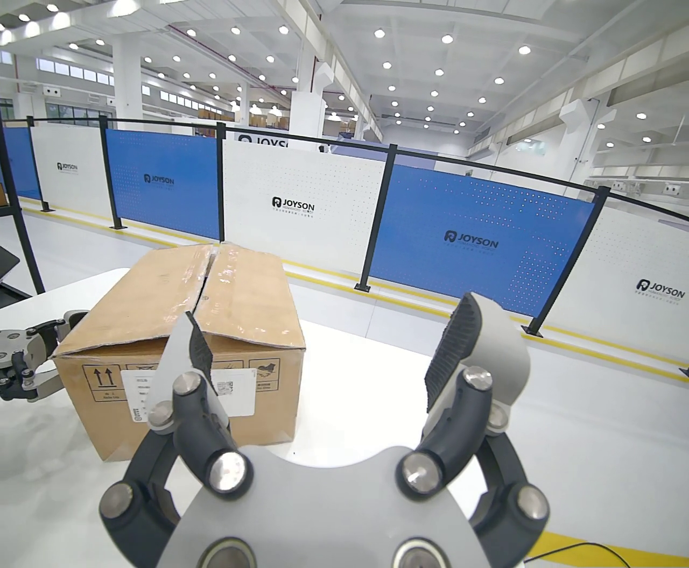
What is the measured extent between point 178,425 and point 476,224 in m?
2.27

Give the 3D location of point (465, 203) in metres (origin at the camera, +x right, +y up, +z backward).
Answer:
(1.031, 0.642, -1.912)

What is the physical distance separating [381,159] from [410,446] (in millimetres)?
2101

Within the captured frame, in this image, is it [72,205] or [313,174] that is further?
[72,205]

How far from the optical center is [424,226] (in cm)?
207.5

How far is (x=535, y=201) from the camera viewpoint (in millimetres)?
1761

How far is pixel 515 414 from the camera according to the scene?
49.32 inches

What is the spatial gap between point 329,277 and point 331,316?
0.60m

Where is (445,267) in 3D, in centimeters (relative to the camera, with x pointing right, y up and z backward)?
(97.4, 17.0, -215.4)

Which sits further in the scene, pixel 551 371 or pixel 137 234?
pixel 137 234

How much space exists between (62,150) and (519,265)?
4401 millimetres

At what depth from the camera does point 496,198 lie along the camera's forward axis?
6.003 feet

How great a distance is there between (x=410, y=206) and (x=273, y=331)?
200.9 centimetres

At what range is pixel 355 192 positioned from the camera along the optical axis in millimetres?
2127

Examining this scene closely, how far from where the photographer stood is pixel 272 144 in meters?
2.15

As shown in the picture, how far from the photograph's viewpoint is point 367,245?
7.509 feet

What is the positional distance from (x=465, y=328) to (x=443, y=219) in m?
2.17

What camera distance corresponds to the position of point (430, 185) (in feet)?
6.35

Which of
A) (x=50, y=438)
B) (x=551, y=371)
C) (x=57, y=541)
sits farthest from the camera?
(x=551, y=371)

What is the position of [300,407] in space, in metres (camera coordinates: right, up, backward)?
(-0.047, -0.185, -0.406)

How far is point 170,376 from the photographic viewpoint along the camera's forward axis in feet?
0.29

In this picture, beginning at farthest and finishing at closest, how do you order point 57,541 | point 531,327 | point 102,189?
1. point 102,189
2. point 531,327
3. point 57,541

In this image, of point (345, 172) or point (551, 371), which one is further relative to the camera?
point (345, 172)
